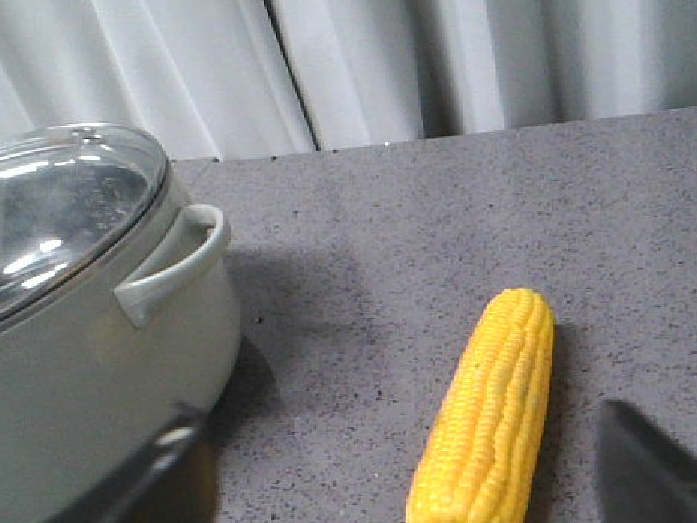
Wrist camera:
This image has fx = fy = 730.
How far is it from the spot at pixel (218,381) over to the spot at pixel (502,309) (cm)?
Answer: 16.6 cm
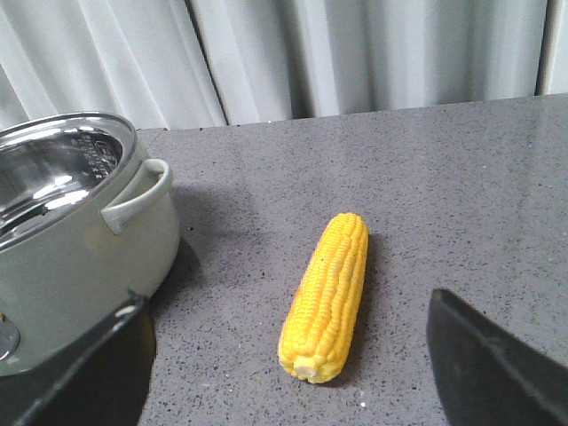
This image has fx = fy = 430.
How far is it from the spot at pixel (519,198) over to the spot at pixel (41,318) (cm)?
Answer: 43.2 cm
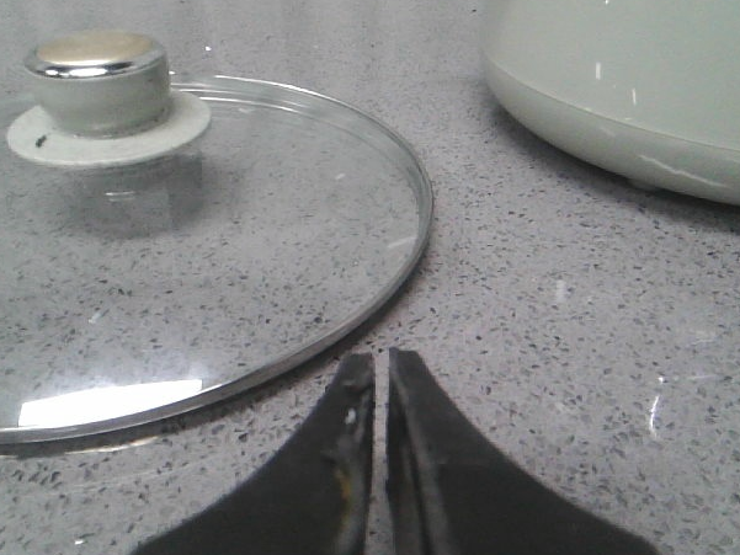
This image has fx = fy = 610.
How far is it from the spot at pixel (527,513) over to the spot at pixel (429,163) (cm)?
Answer: 24.4 cm
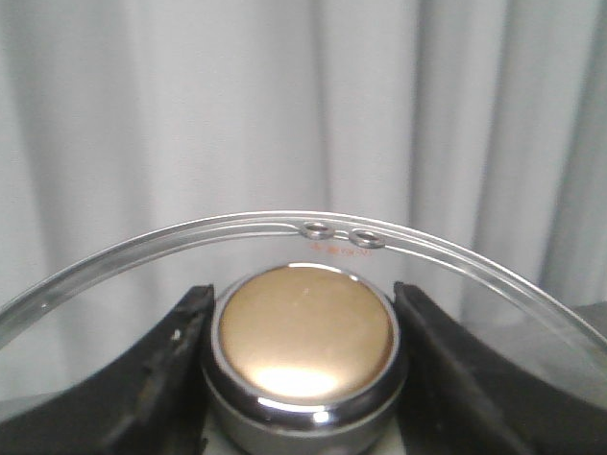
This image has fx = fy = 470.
How far is it from the spot at pixel (70,11) over to the spot at pixel (8,187) (cm)?
Answer: 15.8 cm
